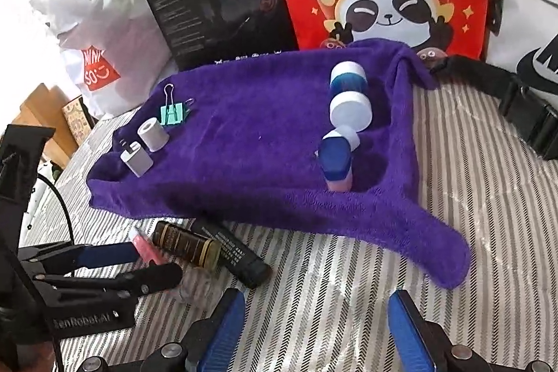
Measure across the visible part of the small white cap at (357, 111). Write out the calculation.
True span ~ 3.4 cm
Edge pixels: (330, 110), (372, 112)
Apparent span = sqrt((372 - 330)**2 + (112 - 110)**2) = 42 px
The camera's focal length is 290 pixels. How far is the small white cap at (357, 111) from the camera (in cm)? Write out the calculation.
Distance = focal length * true span / apparent span = 290 * 3.4 / 42 = 23.5 cm
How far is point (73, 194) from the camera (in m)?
0.32
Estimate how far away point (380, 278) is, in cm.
17.4
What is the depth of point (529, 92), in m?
0.19
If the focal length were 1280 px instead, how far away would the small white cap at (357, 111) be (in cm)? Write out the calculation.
Distance = focal length * true span / apparent span = 1280 * 3.4 / 42 = 103.6 cm
